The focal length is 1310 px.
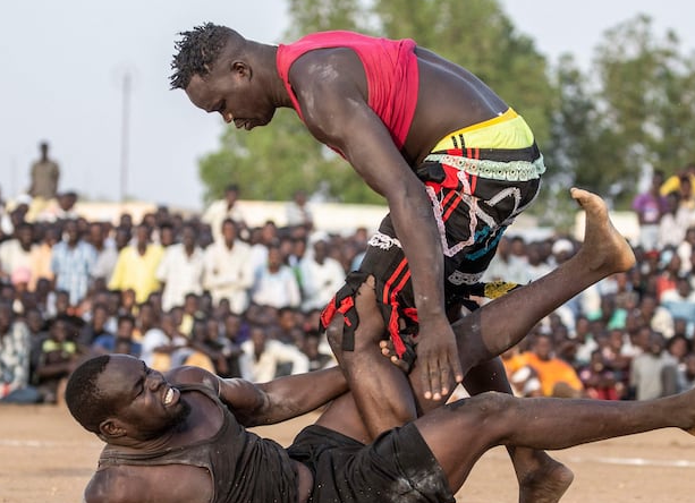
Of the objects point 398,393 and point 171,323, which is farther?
point 171,323

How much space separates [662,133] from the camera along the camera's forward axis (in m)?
44.1

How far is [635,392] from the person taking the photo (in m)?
13.7

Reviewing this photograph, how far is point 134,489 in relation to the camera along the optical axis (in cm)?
450

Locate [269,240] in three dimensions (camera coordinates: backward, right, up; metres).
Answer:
(-15.21, -0.91, 0.13)

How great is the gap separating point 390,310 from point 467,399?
1.50 ft

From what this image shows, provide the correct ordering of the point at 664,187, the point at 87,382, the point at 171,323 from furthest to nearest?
the point at 664,187 > the point at 171,323 > the point at 87,382

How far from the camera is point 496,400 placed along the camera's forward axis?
187 inches

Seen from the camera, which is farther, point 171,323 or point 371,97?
point 171,323

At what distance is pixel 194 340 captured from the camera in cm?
1371

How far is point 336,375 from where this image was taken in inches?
209

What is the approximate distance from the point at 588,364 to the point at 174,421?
9949 mm

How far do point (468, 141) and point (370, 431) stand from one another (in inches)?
46.1

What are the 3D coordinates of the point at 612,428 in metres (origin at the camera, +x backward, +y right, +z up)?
(-4.78, 0.98, -0.65)

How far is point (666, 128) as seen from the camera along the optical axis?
144 feet

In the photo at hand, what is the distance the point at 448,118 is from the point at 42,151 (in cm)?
1374

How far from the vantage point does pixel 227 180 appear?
46.0m

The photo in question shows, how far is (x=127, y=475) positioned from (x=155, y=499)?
0.13 meters

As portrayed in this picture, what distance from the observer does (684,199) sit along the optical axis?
16.5 meters

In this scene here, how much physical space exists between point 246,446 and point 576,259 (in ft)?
4.86

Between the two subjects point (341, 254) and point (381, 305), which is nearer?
point (381, 305)

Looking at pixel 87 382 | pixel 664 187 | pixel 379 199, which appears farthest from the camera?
pixel 379 199

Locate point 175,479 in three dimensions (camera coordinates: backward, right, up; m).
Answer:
(-4.57, -0.60, -0.80)
